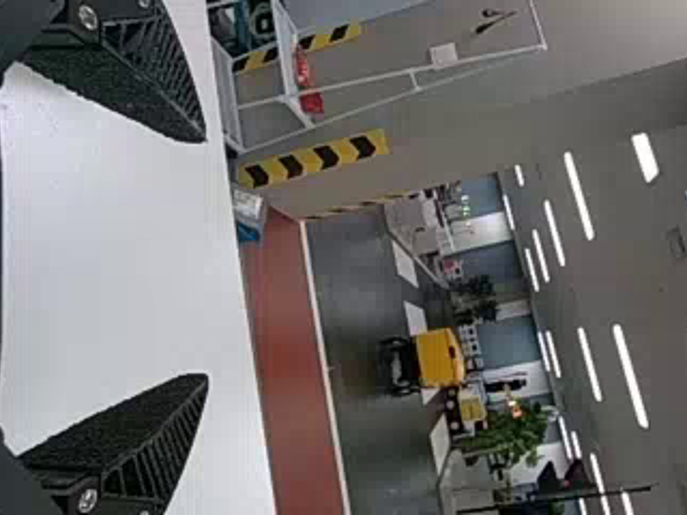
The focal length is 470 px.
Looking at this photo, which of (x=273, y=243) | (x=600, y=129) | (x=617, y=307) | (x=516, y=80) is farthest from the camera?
(x=617, y=307)

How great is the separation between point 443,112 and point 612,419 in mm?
6856

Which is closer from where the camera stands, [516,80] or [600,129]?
[516,80]

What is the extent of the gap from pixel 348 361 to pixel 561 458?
832.2cm

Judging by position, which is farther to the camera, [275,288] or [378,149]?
[275,288]

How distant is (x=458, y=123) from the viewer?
2.163 meters

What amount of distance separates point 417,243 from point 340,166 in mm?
6245

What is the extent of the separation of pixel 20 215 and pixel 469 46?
7.405 ft

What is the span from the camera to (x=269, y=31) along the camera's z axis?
100.97 inches

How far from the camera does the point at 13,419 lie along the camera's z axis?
28.5 cm

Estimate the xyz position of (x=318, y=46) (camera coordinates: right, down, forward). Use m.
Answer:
(-0.123, -1.104, 2.445)

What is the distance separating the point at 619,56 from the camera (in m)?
1.946

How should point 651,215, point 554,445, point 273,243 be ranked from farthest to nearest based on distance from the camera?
1. point 554,445
2. point 651,215
3. point 273,243

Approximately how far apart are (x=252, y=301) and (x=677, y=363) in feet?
12.869

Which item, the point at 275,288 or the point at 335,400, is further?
the point at 335,400

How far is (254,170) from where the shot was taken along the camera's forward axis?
7.995 ft

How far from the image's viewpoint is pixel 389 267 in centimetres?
623.3

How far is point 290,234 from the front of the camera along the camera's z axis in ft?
10.409

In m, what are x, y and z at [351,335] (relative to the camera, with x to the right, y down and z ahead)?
(0.073, 0.651, 3.890)

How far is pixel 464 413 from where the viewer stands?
8.177 metres

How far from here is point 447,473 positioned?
6.804 metres

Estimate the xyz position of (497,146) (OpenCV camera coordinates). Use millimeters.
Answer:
(839, -603, 2465)

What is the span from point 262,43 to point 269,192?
2.608ft
